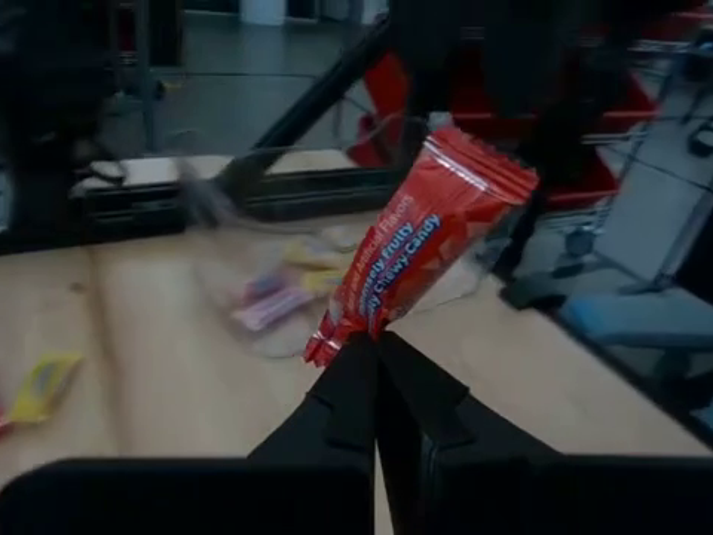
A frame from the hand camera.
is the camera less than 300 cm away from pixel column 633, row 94 yep
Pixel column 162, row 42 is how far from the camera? 336 cm
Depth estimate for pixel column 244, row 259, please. 41 cm
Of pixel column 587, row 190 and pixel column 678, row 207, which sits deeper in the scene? pixel column 678, row 207
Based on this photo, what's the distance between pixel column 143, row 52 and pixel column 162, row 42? 59 cm
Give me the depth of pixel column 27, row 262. 36 cm
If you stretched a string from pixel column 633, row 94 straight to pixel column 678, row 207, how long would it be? 152 cm
